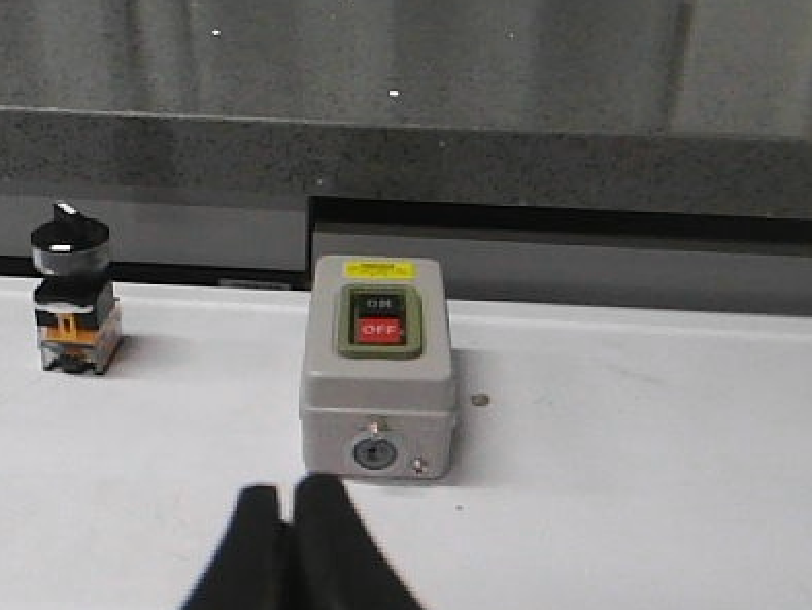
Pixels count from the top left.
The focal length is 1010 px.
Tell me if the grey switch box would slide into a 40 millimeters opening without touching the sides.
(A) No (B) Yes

(A) No

